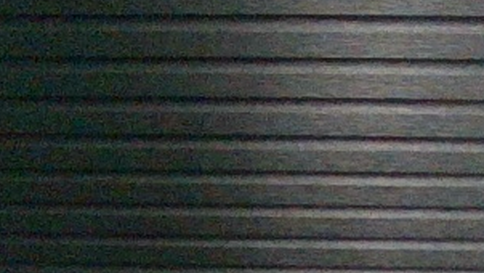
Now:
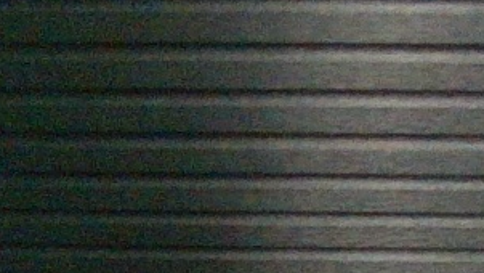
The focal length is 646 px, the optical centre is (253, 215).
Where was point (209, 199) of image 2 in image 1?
[216, 165]
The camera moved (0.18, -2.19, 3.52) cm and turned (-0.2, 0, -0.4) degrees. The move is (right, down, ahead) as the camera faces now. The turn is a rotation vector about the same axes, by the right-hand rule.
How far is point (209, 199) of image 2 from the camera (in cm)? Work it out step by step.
Match in image 1: (216, 165)
Lens distortion: small
With the camera's turn undone = (216, 165) rotated by (0.2, 0, 0.4) degrees = (216, 162)
Shift in y = 162 - 199 = -37 px
Pixels from centre = 162 - 215 = -53 px
Depth = (focal length * move down - pixels from centre * move ahead) / shift = (646 * (-2.19) - (-53) * 3.52) / (-37) = (-1414.74 - (-186.56)) / (-37) = -1228.18 / (-37) = 33.2 cm
